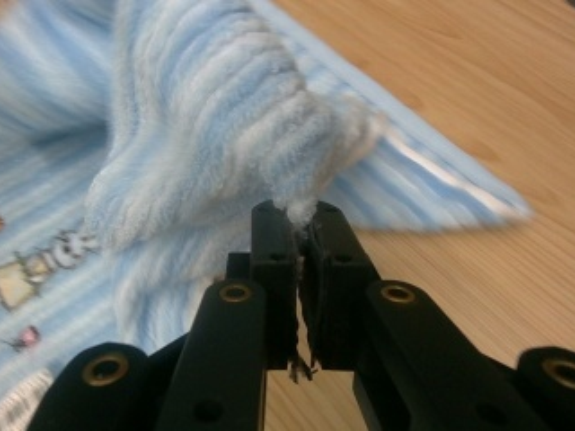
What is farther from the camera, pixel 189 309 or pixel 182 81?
pixel 189 309

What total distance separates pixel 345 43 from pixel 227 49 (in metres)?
0.151

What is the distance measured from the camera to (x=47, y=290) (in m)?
0.172

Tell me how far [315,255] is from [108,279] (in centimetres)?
12.8

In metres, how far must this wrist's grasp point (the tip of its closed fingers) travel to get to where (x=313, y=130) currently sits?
0.032

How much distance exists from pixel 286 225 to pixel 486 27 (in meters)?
0.246

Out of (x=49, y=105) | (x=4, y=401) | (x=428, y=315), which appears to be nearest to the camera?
(x=428, y=315)

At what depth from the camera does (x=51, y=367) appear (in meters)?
0.159

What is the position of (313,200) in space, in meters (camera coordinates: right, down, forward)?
(0.007, -0.004, 0.113)

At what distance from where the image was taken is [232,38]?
0.122 meters

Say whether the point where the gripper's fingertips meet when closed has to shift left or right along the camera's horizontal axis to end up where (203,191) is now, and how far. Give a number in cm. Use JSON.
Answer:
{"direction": "left", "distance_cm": 2.7}

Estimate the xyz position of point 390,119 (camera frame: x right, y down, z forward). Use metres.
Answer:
(0.058, -0.055, 0.228)

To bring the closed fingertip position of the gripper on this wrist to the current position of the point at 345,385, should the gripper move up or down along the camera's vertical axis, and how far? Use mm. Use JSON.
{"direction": "down", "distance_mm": 66}

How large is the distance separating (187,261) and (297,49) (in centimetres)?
15.8

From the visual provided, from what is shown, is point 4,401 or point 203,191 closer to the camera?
point 203,191

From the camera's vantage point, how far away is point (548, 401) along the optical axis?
0.055m

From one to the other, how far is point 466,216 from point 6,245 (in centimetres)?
22.9

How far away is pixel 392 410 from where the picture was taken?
6.5 centimetres

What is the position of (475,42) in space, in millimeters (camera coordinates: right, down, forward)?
(119, -111, 258)

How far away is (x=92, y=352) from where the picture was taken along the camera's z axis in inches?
2.31

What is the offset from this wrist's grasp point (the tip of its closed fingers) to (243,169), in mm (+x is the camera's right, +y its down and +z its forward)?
(-13, -20, 6)

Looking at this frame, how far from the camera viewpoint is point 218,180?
124 mm

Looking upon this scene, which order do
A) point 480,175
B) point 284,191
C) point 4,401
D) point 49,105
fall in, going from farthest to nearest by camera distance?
point 480,175 > point 49,105 > point 4,401 > point 284,191

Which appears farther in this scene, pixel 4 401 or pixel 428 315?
pixel 4 401

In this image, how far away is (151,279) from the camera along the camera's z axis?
0.520 feet

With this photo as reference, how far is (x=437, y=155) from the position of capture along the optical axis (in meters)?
0.220

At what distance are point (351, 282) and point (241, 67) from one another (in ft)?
0.250
